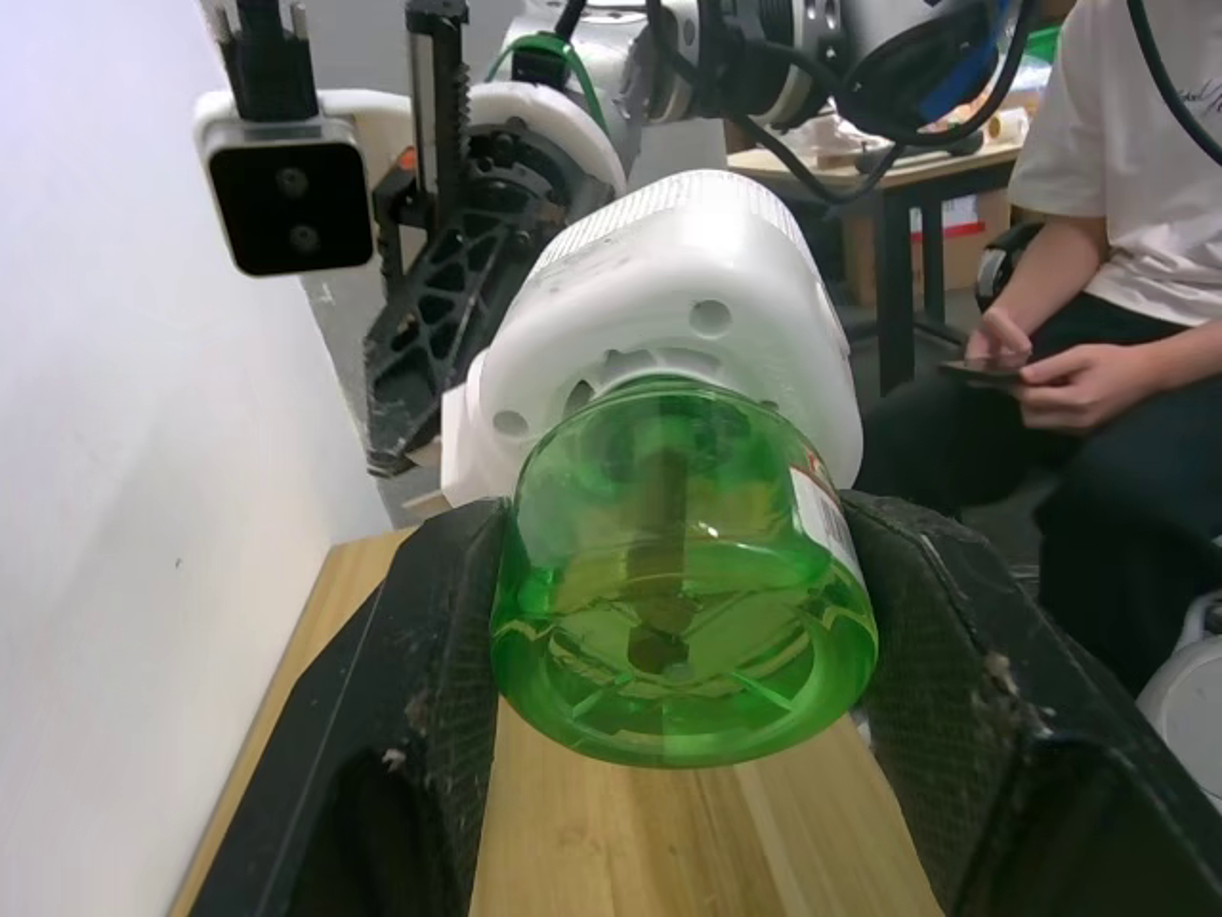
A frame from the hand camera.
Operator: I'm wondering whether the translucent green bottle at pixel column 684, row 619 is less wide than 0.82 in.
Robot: no
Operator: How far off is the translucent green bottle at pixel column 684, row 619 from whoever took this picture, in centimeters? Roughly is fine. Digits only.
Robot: 8
